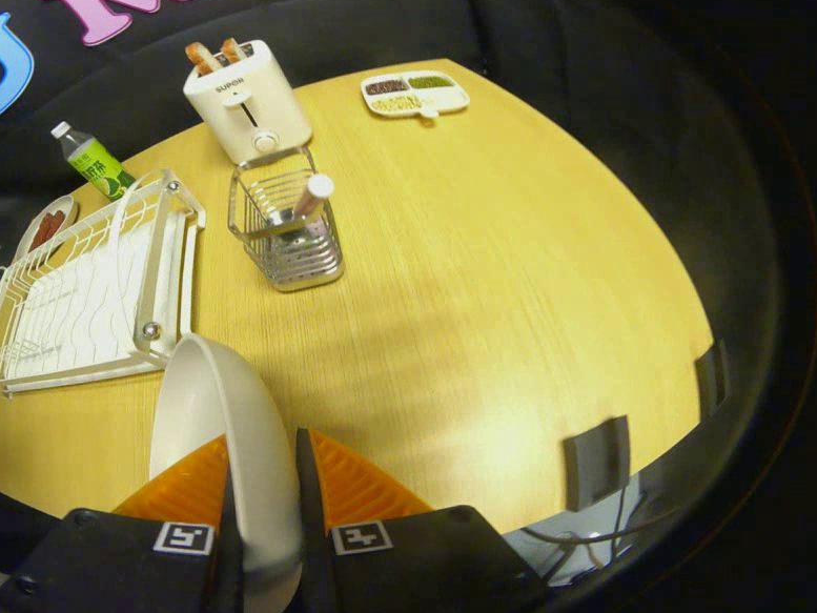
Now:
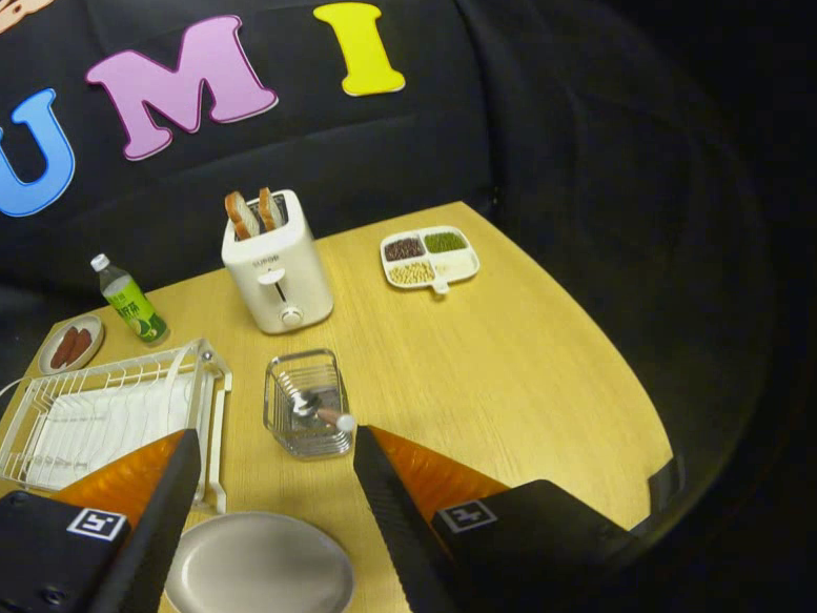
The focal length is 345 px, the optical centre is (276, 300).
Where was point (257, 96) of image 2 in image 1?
out of view
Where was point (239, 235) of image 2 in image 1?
[202, 72]
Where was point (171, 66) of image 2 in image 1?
out of view
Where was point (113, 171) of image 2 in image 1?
[72, 60]
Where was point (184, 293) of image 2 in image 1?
[156, 152]
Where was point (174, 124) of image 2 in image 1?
[132, 9]
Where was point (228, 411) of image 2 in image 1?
[201, 249]
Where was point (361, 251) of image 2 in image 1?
[340, 92]
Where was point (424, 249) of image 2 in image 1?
[408, 86]
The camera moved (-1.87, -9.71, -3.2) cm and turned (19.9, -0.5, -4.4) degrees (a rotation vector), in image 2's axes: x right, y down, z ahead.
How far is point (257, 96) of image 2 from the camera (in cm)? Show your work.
In image 1: out of view, so can't triangulate
Depth ≈ 56.3 cm
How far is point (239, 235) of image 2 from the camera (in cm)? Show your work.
In image 1: (202, 72)
Lens distortion: too large to triangulate
Depth ≈ 46.5 cm
